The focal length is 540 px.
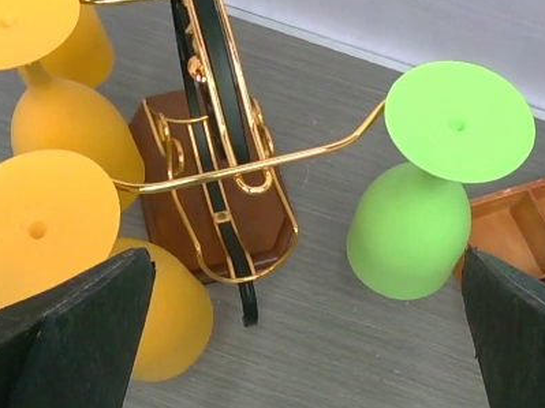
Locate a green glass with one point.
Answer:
[456, 124]

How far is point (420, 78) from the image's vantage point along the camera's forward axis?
0.905 feet

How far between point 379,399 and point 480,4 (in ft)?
1.317

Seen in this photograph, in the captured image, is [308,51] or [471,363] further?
[308,51]

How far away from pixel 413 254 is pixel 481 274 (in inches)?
8.31

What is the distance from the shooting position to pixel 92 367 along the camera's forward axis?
11.4cm

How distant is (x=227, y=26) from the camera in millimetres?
270

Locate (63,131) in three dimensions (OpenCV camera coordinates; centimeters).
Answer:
(-13.1, -4.6, 34.7)

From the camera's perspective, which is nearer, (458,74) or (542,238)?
(458,74)

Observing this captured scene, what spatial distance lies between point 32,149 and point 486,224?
1.366 feet

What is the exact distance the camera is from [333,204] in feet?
1.781

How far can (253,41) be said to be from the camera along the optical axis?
63.2 centimetres

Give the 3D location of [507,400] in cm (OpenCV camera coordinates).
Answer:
(5.1, 4.3, 11.2)

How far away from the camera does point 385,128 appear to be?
583mm

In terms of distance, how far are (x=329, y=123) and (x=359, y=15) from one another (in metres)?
0.136

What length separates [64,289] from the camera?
113 mm

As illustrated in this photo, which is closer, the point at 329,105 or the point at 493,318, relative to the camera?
the point at 493,318

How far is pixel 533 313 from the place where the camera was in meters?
0.098
